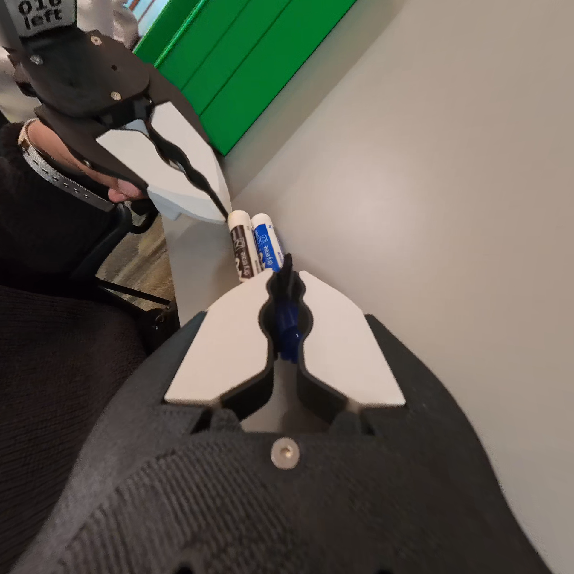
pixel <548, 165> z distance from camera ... 4.7 in
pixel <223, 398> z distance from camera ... 2.6 in
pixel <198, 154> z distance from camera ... 7.2 in
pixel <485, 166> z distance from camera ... 5.4 in
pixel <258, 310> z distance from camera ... 3.8 in
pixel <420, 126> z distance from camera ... 6.6 in
